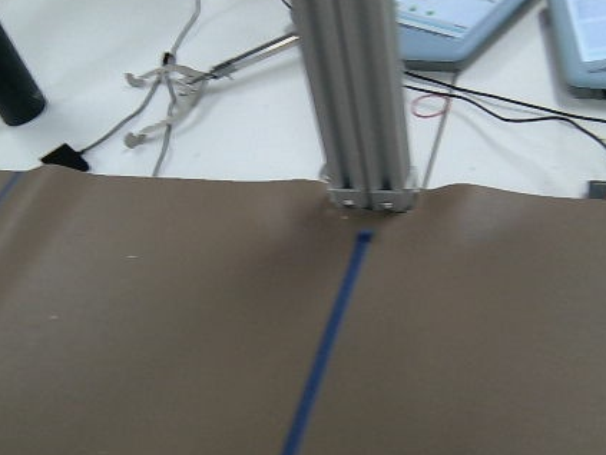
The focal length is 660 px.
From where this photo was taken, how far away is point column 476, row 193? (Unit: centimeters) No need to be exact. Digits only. 53
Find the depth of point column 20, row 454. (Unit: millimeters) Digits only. 465
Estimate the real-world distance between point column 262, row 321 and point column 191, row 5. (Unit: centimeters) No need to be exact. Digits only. 77
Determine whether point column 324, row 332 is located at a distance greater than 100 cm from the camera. nope
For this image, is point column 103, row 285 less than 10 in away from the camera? nope
